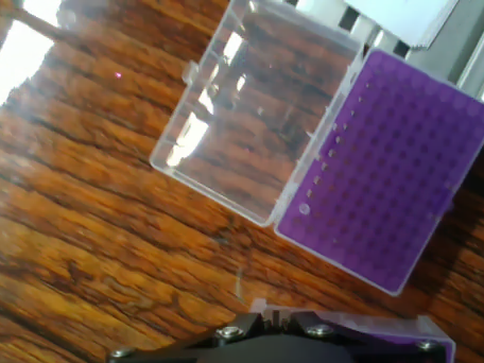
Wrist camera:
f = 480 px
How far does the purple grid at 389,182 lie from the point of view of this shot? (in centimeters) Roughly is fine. Its depth is about 28 cm.
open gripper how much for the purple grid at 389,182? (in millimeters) That'd be about 78 mm.
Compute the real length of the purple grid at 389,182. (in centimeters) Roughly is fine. Somewhere around 12 cm.
